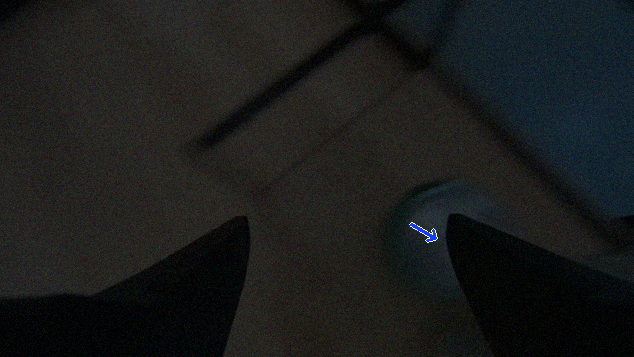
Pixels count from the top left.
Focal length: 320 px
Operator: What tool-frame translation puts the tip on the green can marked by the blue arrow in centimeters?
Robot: Right 9 cm, down 8 cm and forward 14 cm
